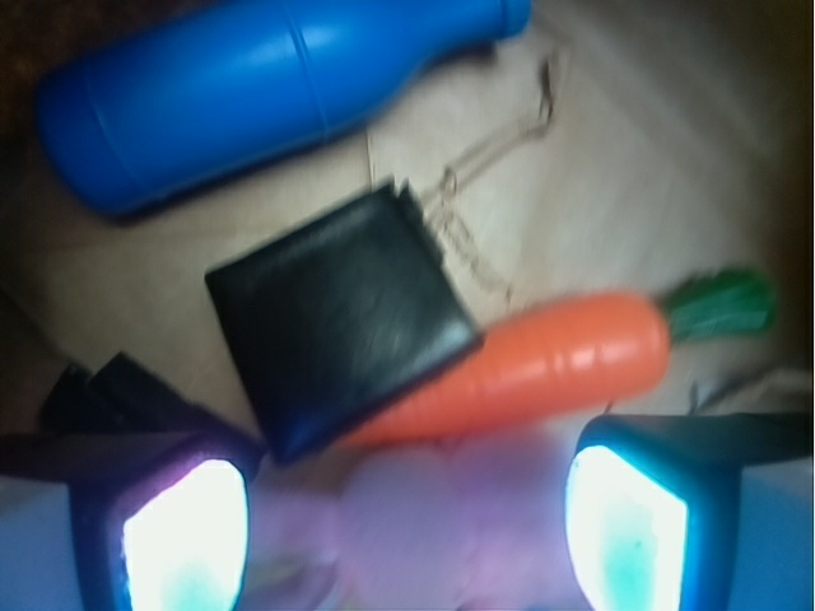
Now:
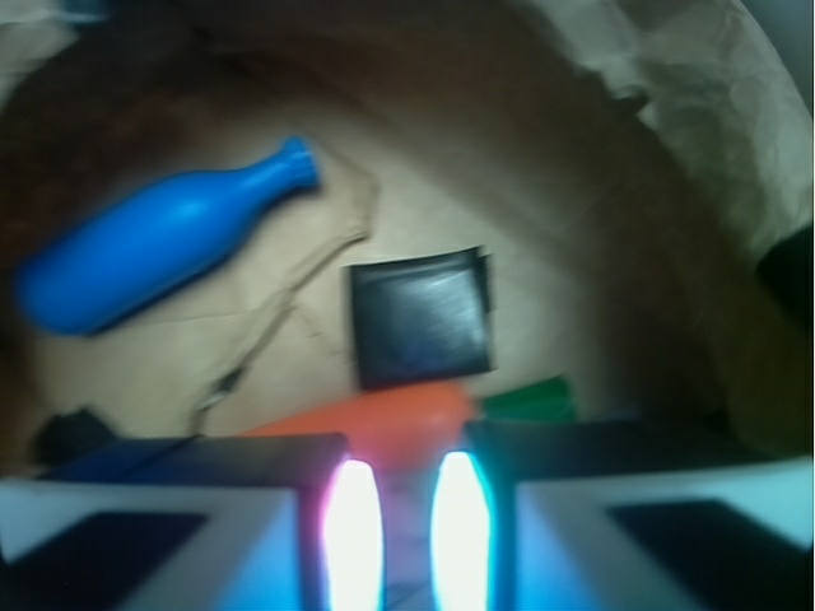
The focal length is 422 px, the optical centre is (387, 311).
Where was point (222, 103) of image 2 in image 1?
out of view
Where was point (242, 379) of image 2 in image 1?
hidden
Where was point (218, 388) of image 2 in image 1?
hidden
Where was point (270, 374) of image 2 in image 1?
hidden
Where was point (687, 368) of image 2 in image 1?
out of view
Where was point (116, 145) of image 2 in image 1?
out of view
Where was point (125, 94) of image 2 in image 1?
out of view
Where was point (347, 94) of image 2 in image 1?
out of view
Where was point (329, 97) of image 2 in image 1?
out of view
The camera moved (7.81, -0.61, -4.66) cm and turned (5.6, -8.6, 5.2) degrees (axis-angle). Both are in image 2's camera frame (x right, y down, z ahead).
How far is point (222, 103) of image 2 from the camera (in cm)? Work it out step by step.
In image 1: out of view, so can't triangulate
Depth by eye ≈ 16.1 cm
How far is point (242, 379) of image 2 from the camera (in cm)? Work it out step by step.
In image 1: hidden, so can't triangulate
Depth by eye ≈ 15.5 cm
